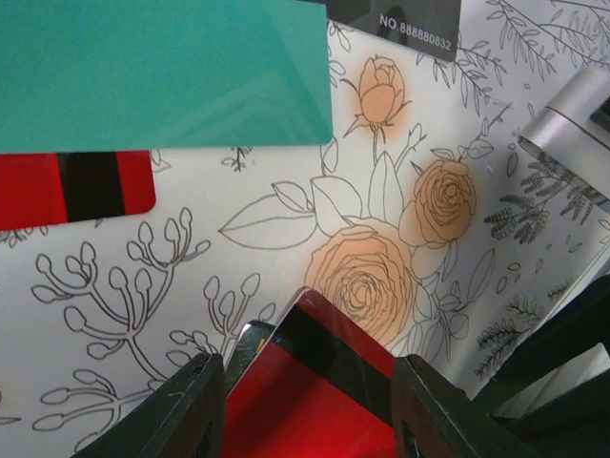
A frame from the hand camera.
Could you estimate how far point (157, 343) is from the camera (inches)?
3.6

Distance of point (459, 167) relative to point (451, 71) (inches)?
1.2

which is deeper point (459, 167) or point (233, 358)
point (459, 167)

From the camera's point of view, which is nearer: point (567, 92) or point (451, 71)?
point (567, 92)

